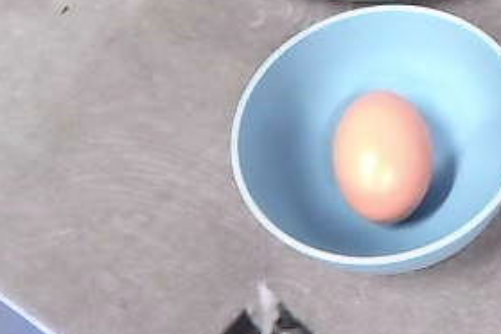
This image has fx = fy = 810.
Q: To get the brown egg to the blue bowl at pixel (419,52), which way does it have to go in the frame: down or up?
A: Up
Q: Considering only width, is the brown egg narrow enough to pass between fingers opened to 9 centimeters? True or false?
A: True
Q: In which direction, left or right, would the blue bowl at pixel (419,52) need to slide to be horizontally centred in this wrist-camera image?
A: Left
